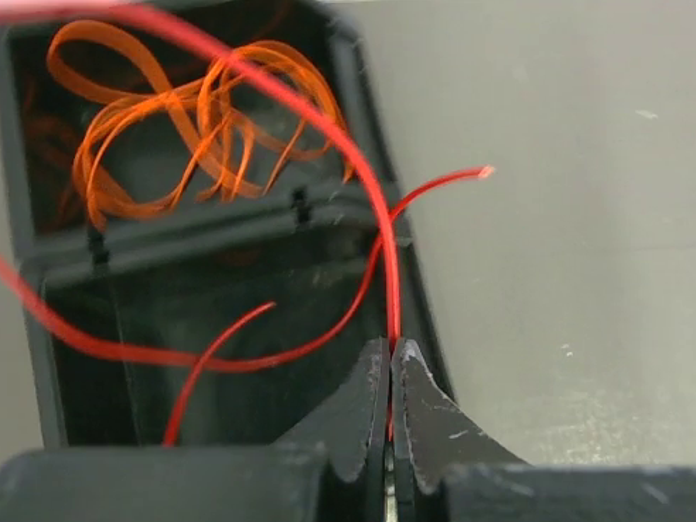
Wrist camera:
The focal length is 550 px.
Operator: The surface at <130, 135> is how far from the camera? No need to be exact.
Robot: ~34 centimeters
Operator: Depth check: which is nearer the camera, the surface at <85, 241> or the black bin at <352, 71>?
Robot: the surface at <85, 241>
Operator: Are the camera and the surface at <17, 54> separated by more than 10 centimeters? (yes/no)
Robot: yes
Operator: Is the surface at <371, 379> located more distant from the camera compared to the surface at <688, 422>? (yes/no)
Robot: no
